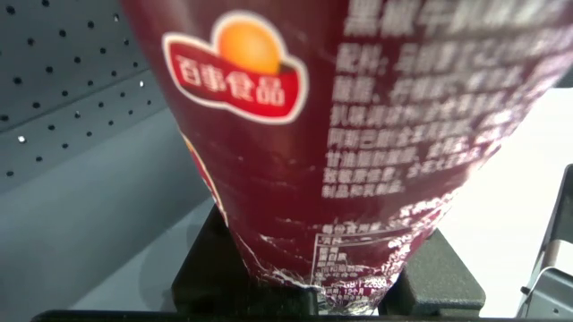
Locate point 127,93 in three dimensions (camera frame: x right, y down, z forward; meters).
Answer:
(-0.177, -0.080, 0.326)

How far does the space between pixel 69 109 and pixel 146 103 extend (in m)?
0.08

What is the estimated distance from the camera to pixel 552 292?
36.0 cm

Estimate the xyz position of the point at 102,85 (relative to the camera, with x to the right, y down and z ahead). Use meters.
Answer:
(-0.190, -0.083, 0.302)

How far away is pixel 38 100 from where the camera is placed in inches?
10.46

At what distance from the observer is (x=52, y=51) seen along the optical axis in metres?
0.26

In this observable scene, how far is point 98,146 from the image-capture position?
32.4 cm

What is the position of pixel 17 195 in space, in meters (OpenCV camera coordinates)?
(-0.258, 0.029, 0.279)

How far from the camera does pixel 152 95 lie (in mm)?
350

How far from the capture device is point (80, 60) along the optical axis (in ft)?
0.91

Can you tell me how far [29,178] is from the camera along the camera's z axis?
0.934 feet

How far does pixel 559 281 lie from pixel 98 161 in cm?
57.0

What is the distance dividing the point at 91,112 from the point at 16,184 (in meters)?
0.10

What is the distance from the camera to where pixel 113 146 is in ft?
1.09

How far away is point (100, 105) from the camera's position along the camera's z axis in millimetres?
311
